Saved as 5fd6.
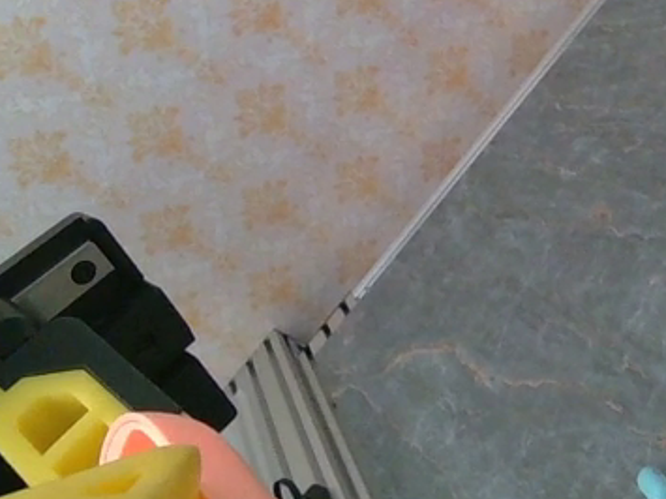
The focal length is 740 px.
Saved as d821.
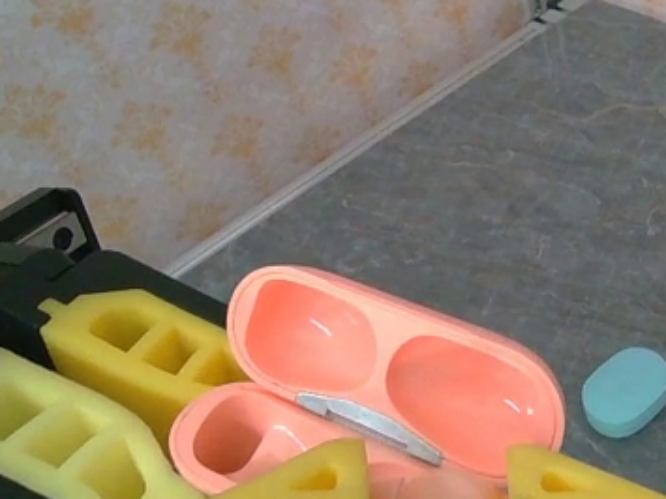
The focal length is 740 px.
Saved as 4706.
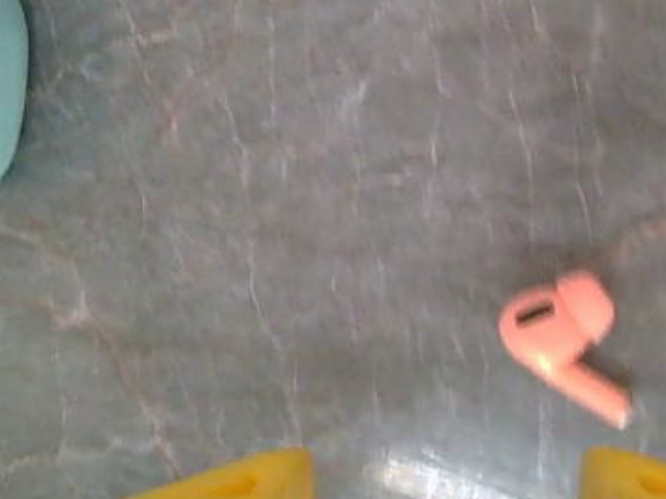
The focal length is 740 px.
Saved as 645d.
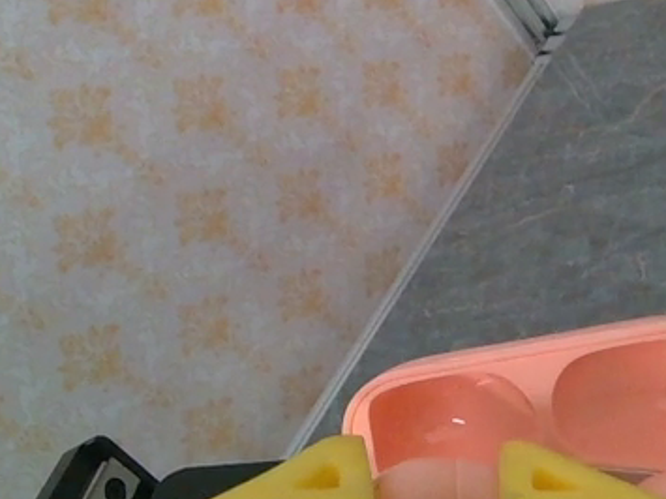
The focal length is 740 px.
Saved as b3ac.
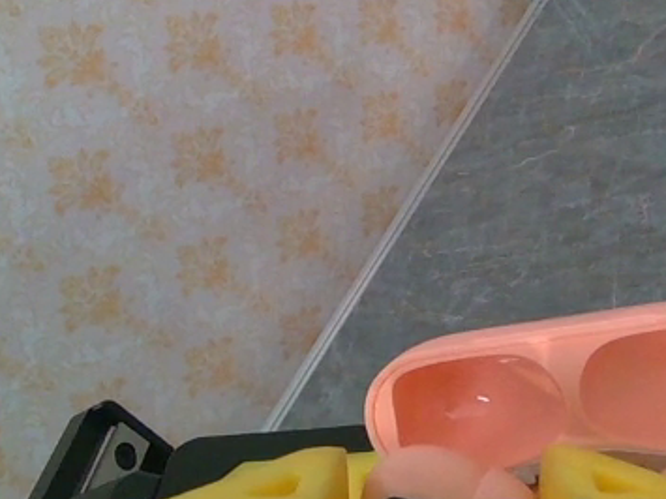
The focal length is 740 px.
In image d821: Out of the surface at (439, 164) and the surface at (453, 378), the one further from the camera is the surface at (439, 164).
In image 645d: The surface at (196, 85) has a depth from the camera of 0.63 m.
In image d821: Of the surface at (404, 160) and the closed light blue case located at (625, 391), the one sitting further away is the surface at (404, 160).
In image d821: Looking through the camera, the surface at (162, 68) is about 0.67 m away.
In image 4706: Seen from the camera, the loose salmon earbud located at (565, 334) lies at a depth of 0.13 m.
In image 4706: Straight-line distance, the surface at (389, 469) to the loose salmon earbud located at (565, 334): 0.06 m.
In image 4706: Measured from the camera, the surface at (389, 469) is 0.17 m away.
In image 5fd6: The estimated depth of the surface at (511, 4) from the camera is 0.70 m.
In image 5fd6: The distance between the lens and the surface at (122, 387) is 0.15 m.
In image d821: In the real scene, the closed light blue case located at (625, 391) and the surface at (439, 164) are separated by 0.30 m, point to point.
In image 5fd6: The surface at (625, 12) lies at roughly 0.60 m from the camera.
